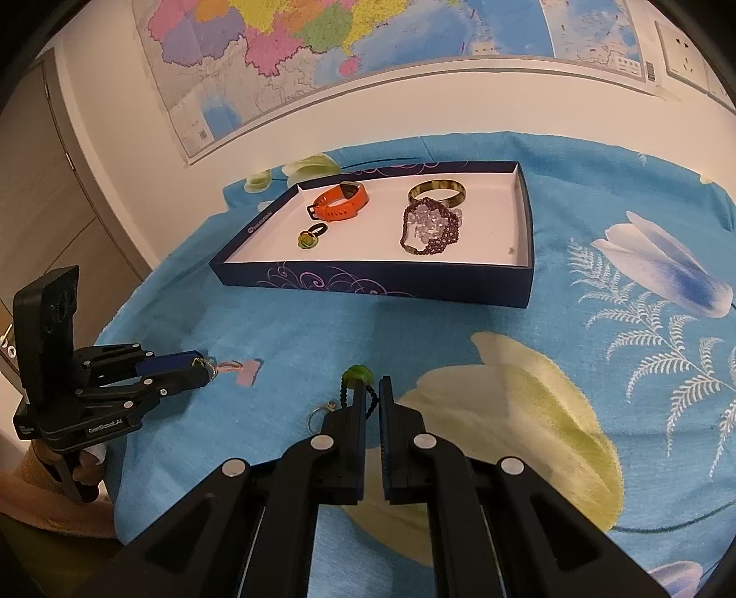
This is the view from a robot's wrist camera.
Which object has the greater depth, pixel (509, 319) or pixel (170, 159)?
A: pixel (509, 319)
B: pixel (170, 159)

B

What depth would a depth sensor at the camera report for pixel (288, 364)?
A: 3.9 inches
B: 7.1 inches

B

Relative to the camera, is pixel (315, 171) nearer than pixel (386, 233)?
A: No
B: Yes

A

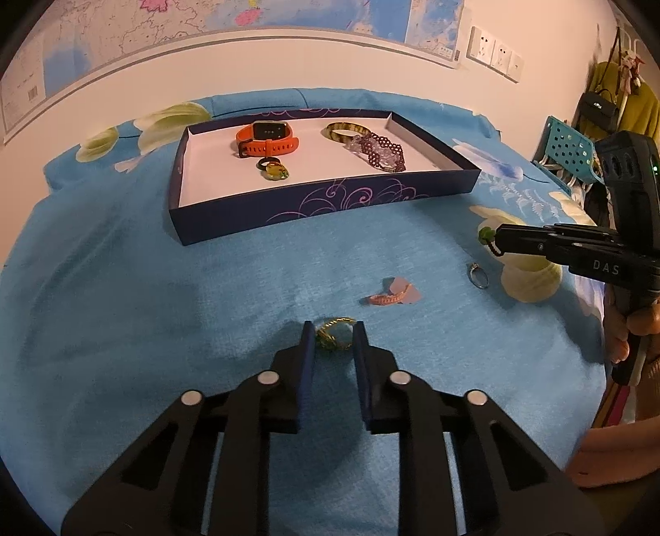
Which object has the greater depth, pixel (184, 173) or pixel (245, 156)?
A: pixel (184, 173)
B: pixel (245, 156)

B

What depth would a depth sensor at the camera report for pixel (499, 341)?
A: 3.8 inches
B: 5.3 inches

B

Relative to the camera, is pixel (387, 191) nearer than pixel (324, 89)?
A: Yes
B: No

A

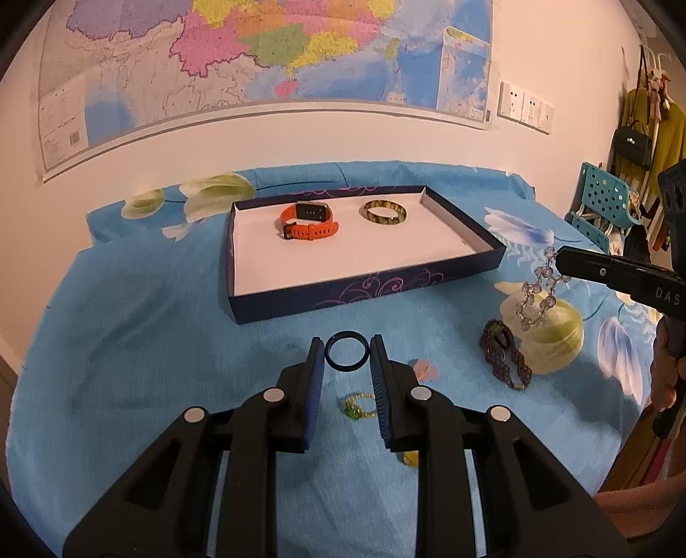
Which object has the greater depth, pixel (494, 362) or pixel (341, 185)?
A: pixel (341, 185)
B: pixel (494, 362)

A

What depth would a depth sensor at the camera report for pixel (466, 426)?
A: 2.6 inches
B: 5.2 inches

A

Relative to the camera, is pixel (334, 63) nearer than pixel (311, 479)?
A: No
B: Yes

A

